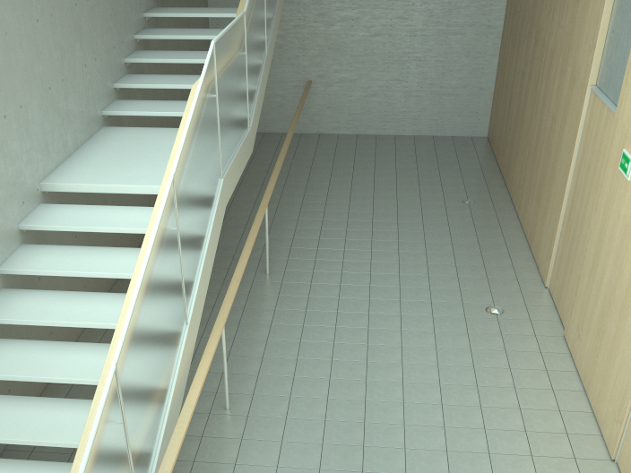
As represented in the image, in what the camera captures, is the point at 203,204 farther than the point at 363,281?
No

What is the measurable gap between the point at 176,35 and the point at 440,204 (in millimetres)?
4025

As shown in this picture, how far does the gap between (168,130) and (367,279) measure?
2616mm

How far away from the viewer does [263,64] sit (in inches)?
347

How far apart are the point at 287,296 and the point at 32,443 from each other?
4.01 metres

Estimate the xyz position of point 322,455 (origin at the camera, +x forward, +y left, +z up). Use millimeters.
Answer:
(5673, -60, -1656)

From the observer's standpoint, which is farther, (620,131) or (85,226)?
(620,131)

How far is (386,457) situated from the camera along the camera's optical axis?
18.6 ft

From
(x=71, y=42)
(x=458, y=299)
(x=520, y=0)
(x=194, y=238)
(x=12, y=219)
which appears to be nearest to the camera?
(x=194, y=238)

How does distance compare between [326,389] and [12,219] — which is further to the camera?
[326,389]

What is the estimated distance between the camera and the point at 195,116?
551 cm

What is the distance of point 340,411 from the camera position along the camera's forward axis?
623cm

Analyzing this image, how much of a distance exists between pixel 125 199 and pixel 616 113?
5.14 meters

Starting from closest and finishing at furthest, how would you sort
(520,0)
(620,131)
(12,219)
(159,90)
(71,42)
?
(12,219) → (620,131) → (71,42) → (159,90) → (520,0)

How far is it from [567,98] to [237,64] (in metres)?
3.47

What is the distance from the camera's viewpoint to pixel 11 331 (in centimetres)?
592

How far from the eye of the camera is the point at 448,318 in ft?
25.6

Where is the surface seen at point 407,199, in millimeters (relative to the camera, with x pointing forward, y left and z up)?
(11043, -1263, 471)

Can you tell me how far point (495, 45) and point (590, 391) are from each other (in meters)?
8.18

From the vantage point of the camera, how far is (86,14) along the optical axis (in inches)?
309

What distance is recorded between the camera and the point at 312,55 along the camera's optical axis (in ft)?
44.8

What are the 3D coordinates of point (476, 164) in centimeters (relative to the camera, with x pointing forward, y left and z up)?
(1251, -247, 104)

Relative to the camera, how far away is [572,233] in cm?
774
